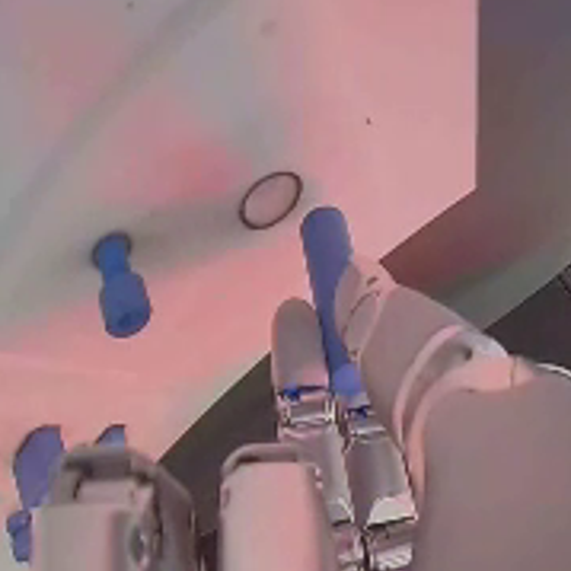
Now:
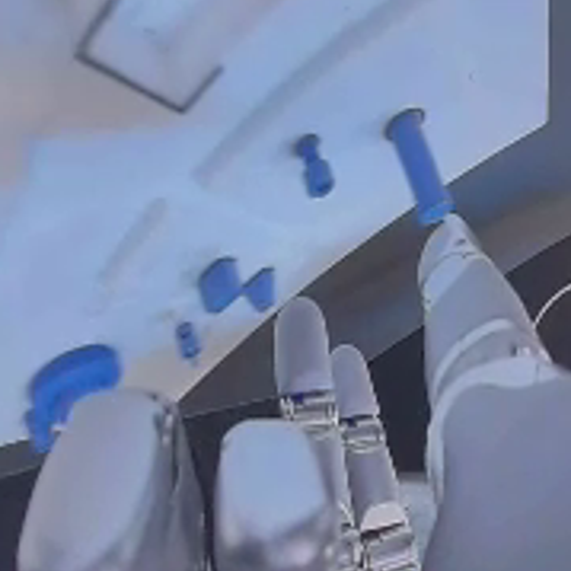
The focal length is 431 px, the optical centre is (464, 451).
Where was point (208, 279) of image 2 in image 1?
[22, 459]
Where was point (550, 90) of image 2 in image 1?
[477, 148]
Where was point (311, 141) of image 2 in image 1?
[114, 246]
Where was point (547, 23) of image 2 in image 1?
[471, 31]
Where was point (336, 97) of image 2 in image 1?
[141, 167]
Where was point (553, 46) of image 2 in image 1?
[480, 70]
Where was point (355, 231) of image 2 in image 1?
[234, 358]
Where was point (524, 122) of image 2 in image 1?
[445, 188]
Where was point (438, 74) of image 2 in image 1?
[311, 117]
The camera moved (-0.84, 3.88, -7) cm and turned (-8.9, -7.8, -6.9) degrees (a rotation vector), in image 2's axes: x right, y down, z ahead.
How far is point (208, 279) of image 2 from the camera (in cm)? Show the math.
In image 1: (22, 459)
Lens distortion: too large to triangulate
Depth ≈ 20.1 cm
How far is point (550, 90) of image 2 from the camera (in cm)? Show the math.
In image 1: (477, 148)
Lens distortion: too large to triangulate
Depth ≈ 22.8 cm
